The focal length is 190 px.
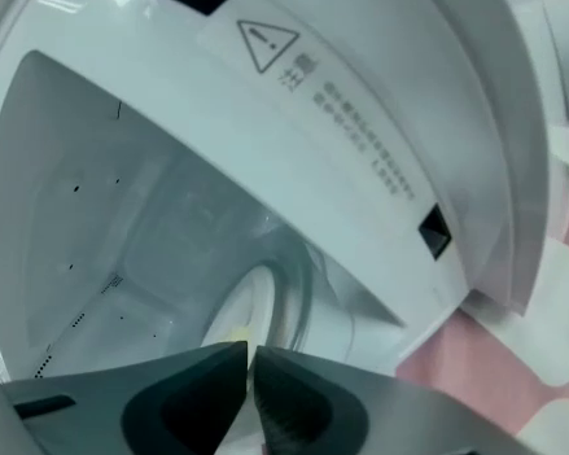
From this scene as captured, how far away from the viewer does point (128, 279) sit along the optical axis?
275mm

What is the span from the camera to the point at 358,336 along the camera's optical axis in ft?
0.318

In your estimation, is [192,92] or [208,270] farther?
[208,270]

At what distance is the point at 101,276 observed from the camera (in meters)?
0.215

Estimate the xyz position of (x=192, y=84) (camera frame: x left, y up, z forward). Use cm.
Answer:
(1.8, 3.1, 3.3)

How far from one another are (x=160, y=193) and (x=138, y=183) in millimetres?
50

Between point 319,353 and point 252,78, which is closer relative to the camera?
point 252,78

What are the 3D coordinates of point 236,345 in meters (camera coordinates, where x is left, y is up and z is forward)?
(0.024, -0.064, 0.092)

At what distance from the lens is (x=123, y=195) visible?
18.7cm

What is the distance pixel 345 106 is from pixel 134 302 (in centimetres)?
38.3

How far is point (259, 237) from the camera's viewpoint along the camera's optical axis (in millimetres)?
303

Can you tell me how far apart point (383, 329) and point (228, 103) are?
112mm

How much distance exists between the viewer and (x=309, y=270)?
15.7 centimetres

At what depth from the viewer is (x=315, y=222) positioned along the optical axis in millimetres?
50

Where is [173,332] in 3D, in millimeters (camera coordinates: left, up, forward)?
(191, -185, 278)

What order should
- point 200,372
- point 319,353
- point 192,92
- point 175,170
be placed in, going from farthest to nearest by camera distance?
point 175,170 → point 319,353 → point 200,372 → point 192,92

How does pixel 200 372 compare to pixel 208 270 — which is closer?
pixel 200 372

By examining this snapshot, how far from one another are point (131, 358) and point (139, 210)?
225 mm

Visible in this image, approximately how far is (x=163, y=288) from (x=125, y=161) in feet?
0.776

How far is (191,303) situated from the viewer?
1.058 feet

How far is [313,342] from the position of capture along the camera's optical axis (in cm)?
11.4

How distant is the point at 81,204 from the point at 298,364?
0.728ft

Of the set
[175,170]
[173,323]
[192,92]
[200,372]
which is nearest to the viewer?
[192,92]
